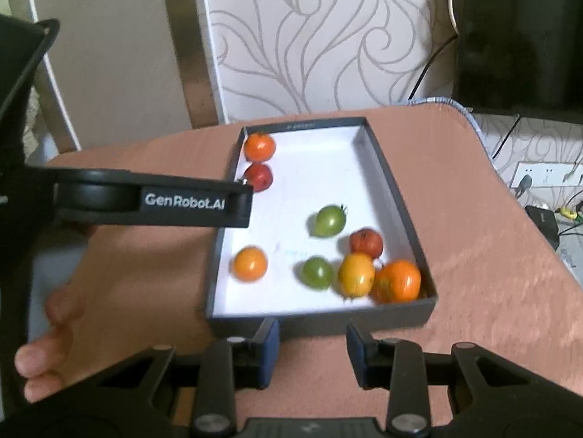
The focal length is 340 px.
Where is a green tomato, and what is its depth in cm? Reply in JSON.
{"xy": [330, 221], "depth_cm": 31.9}
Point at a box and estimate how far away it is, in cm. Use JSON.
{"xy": [325, 162], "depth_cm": 42.7}
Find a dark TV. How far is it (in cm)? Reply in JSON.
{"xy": [544, 15], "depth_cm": 41.4}
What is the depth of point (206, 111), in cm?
56.7
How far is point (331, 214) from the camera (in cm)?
31.9
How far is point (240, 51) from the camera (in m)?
0.547
